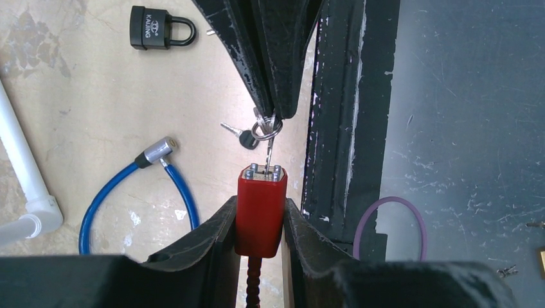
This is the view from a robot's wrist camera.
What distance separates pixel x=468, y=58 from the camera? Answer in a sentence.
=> The z-distance from the camera to pixel x=468, y=58 is 395 millimeters.
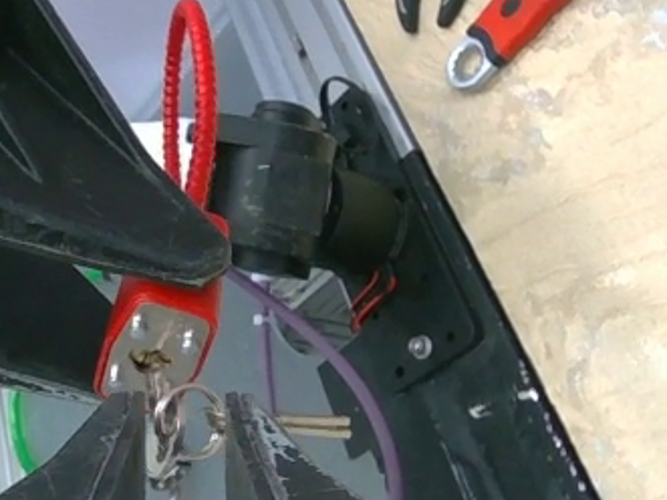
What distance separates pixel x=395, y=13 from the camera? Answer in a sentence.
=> The z-distance from the camera to pixel x=395, y=13 is 583 millimeters.
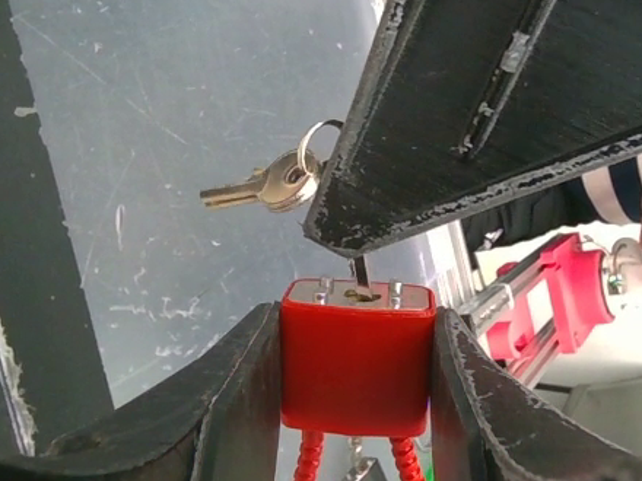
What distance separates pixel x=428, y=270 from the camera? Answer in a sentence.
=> The z-distance from the camera to pixel x=428, y=270 is 655 millimeters.
